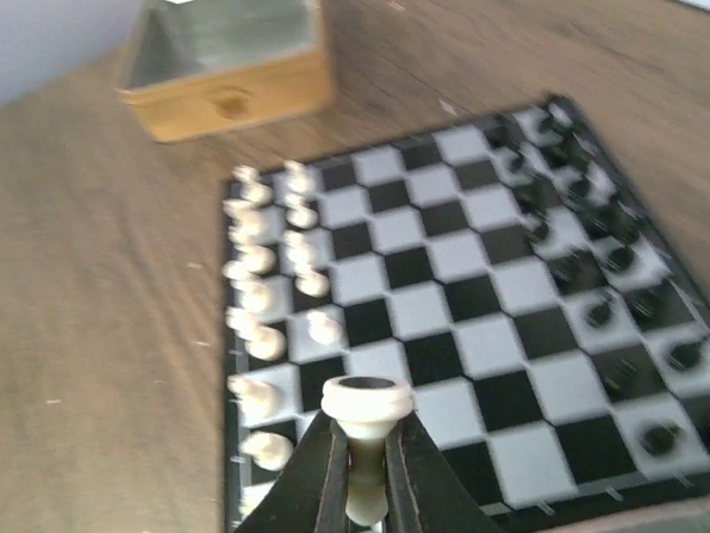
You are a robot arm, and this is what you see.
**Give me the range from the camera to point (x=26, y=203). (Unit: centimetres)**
43.1 centimetres

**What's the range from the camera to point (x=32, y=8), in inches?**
21.6 inches

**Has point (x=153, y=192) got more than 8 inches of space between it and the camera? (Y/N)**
Y

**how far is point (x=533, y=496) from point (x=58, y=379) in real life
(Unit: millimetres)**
308 millimetres

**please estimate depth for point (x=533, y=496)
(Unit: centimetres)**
21.7 centimetres

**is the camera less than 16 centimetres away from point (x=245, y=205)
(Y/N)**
N

